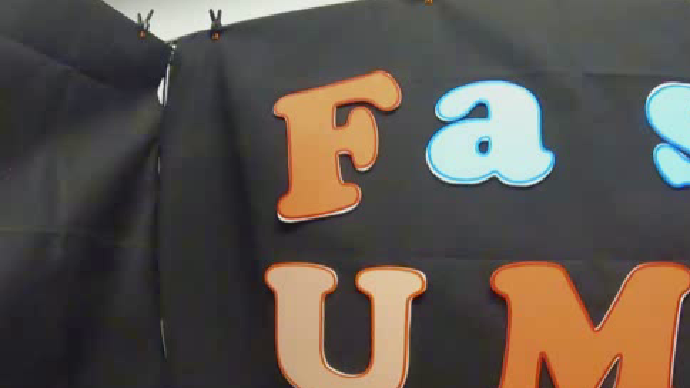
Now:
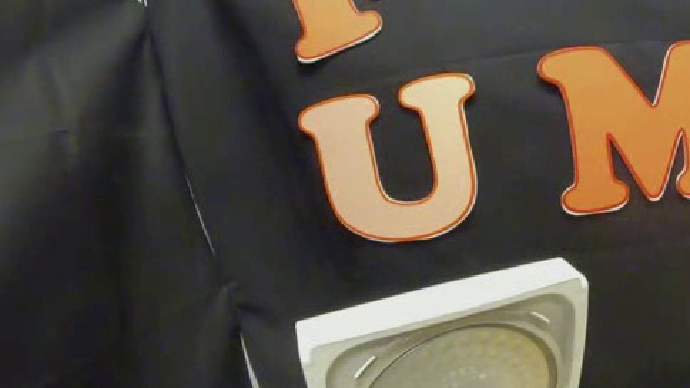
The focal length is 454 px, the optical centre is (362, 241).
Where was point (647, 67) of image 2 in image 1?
[602, 290]
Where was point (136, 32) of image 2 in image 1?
[146, 137]
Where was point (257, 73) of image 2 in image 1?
[242, 211]
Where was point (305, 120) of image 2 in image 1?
[271, 276]
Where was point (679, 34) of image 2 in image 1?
[648, 254]
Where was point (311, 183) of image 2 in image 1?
[266, 331]
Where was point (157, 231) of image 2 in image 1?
[117, 337]
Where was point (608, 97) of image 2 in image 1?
[551, 317]
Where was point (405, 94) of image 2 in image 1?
[362, 278]
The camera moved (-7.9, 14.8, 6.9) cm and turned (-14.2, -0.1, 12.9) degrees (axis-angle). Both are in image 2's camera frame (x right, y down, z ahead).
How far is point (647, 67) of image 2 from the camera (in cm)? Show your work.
Same point in image 1: (602, 290)
Lens distortion: too large to triangulate
Depth ≈ 58.0 cm
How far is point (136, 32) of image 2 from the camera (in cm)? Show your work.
Same point in image 1: (146, 137)
Lens distortion: too large to triangulate
Depth ≈ 86.8 cm
